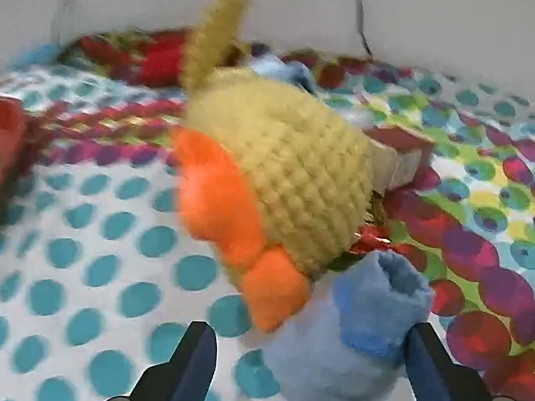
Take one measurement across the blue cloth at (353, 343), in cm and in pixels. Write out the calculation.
True span ≈ 4.1 cm
Edge pixels: (309, 301), (394, 382)
Span in pixels = √((394 − 309)² + (382 − 301)²) = 117 px
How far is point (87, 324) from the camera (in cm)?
17.4
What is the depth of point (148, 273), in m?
0.199
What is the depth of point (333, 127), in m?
0.149
